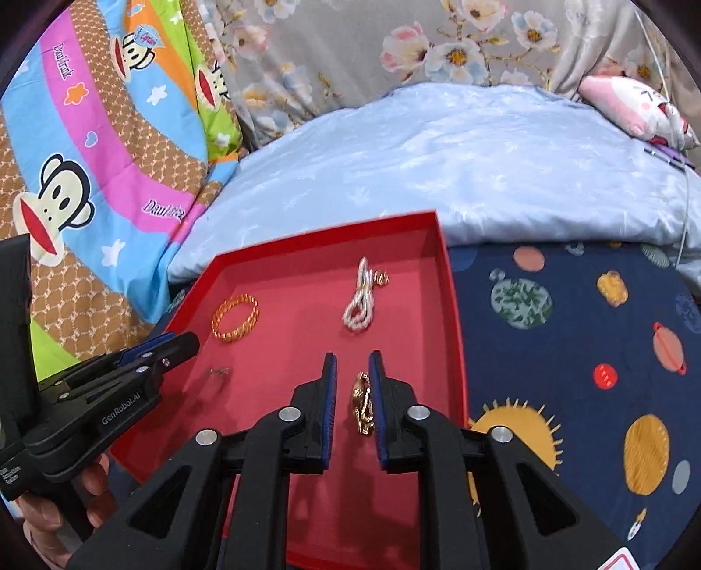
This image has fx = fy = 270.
Let me know how far beyond the surface at 325,249 the surface at 392,107 sits along the viewing direction.
45.8 cm
I'm checking: the dark blue planet-print sheet at 570,351 further than 9 cm from the camera? Reply YES or NO.
YES
How much is the distance from the surface at 546,190 to the gold watch at 362,410?
27.6 cm
Not the pixel distance, the real one: how far is the dark blue planet-print sheet at 570,351 from the surface at 325,249?
22.3 cm
Roughly how far is the surface at 392,107 from the surface at 523,132 in the actual scene?
48.6 cm
Let me know the depth of the gold watch at 362,410.
15.4 cm
So how far away from us is the surface at 523,132 in this picture?
37.3 cm
